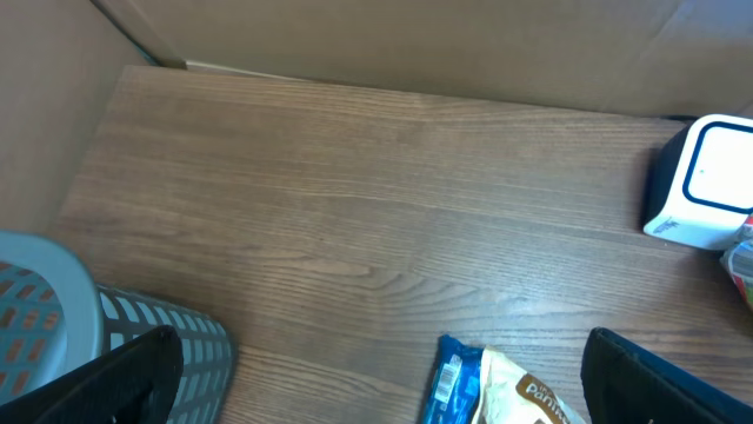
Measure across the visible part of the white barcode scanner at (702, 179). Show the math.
True size ≈ 14.3 cm
Endpoints: (695, 246), (709, 115)
Size in pixels = √((709 − 695)² + (246 − 115)²) = 132 px
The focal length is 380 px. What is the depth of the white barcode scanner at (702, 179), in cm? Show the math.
Distance = focal length × true size ÷ size in pixels = 380 × 14.3 ÷ 132 = 41.2 cm
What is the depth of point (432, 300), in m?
0.46
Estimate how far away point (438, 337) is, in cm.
44.4
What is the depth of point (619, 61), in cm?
42.5
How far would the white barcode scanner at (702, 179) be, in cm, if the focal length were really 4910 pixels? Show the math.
Distance = focal length × true size ÷ size in pixels = 4910 × 14.3 ÷ 132 = 531.9 cm
